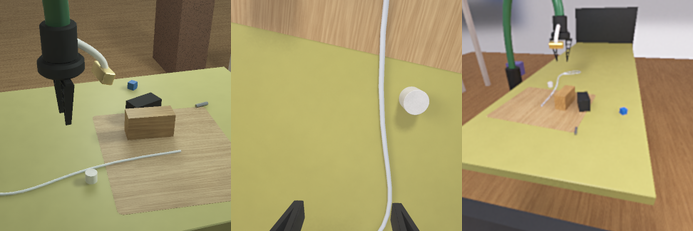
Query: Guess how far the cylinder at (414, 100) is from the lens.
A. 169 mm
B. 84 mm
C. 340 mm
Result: A. 169 mm
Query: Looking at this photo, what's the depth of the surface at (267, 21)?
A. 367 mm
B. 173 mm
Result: B. 173 mm
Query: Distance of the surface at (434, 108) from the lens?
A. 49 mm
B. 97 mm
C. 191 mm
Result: C. 191 mm
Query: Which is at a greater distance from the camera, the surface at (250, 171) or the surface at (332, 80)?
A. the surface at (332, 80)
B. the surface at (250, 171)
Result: B. the surface at (250, 171)
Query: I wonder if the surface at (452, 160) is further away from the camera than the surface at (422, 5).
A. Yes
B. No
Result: A. Yes
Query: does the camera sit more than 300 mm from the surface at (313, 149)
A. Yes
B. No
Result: B. No
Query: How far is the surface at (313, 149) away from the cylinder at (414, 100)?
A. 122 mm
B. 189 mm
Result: A. 122 mm
